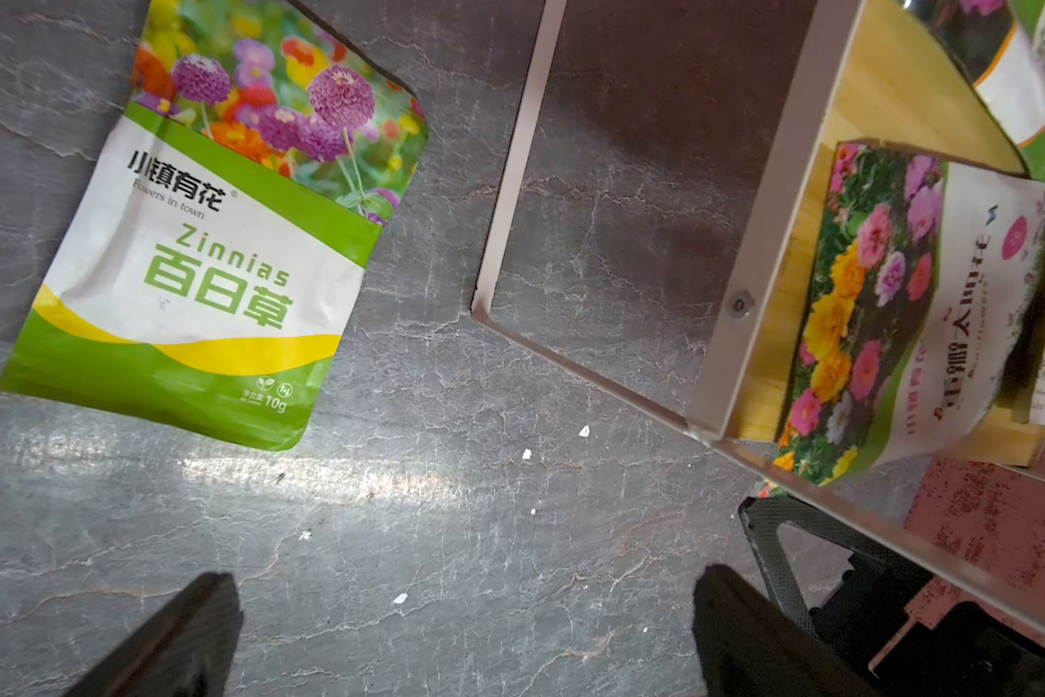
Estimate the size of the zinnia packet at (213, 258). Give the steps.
True size ≈ 17.3 cm
Edges: (150, 419), (308, 19)
Size in pixels = sqrt((308 - 150)^2 + (419 - 19)^2) = 430 px
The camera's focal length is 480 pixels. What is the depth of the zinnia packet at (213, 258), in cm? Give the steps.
Depth = focal length * true size / size in pixels = 480 * 17.3 / 430 = 19.3 cm
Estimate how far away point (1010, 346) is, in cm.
20.1
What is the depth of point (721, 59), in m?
0.314
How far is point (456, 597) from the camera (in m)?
0.320
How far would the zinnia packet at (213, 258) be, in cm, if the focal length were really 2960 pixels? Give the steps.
Depth = focal length * true size / size in pixels = 2960 * 17.3 / 430 = 119.1 cm
